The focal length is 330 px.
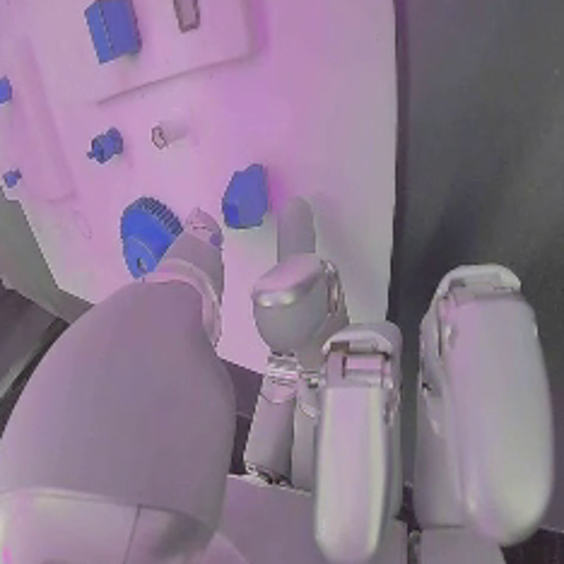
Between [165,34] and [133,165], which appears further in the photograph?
[133,165]

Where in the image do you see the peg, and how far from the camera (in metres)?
(247, 196), 0.135 metres

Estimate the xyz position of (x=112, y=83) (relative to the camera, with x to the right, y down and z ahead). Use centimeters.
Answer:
(-8.7, -8.6, 14.6)

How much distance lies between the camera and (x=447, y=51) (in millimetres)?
94

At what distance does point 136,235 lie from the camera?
0.636 feet

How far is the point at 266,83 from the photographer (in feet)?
0.40

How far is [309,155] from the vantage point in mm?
132

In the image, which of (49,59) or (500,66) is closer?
(500,66)

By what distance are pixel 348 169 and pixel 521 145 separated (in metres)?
0.07

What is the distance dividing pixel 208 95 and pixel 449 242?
115mm

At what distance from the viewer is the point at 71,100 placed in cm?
17.4

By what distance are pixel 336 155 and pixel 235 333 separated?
127 millimetres

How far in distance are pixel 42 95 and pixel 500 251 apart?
0.928ft

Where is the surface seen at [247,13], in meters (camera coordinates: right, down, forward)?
(-0.011, -0.079, 0.105)

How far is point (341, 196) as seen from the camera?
13.6 cm

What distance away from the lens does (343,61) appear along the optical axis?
0.349ft

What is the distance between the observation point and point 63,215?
0.26 meters

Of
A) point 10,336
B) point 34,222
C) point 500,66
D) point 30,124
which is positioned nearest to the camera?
point 500,66

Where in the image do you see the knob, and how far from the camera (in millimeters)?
(145,230), 190 millimeters
